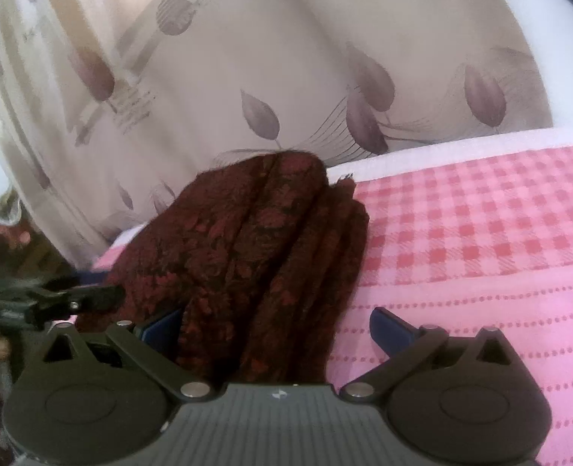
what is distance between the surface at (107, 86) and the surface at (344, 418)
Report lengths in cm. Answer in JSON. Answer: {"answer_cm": 56.0}
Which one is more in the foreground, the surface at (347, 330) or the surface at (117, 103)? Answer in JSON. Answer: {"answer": "surface at (347, 330)"}
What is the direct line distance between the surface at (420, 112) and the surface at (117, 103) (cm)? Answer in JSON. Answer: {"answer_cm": 48.4}
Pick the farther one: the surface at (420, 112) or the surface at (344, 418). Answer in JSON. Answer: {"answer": "surface at (420, 112)"}
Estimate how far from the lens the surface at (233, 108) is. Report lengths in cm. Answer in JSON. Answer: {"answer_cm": 39.4}
